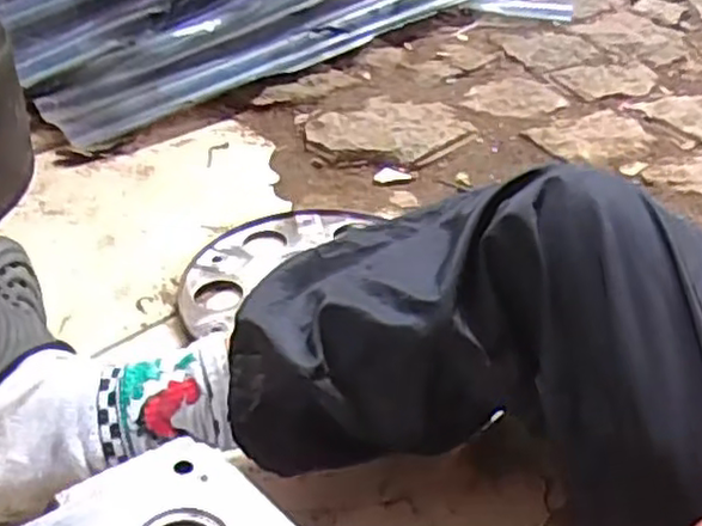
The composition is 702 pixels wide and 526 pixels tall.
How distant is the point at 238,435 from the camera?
0.569 meters

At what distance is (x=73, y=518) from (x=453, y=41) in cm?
109.9

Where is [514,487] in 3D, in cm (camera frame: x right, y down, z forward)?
(13.1, 17.8, 62.8)

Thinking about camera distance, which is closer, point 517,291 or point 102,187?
point 517,291

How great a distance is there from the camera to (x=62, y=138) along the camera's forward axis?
3.465 ft

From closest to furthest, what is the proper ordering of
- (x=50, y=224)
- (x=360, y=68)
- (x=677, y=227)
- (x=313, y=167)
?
(x=677, y=227), (x=50, y=224), (x=313, y=167), (x=360, y=68)

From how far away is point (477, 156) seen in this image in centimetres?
105.0

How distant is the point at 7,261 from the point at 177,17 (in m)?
0.708

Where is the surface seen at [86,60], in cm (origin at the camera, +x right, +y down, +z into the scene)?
(-37.9, -29.4, 116.5)

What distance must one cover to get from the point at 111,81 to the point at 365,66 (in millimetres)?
380

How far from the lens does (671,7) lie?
1.512 meters

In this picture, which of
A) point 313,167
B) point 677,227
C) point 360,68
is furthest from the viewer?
point 360,68

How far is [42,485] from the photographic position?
1.838ft

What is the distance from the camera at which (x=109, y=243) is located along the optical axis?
887mm

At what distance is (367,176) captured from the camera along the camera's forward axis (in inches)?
39.93

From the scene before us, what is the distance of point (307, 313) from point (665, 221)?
0.269 m

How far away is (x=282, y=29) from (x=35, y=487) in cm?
91.4

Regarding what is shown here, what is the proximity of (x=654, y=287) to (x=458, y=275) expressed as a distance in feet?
0.445

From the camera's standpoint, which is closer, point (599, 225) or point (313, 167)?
point (599, 225)

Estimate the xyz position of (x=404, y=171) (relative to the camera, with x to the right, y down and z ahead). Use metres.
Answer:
(0.071, -0.119, 1.016)

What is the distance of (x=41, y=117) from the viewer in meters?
1.096

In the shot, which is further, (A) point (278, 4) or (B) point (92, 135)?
(A) point (278, 4)

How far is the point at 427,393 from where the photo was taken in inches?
23.04
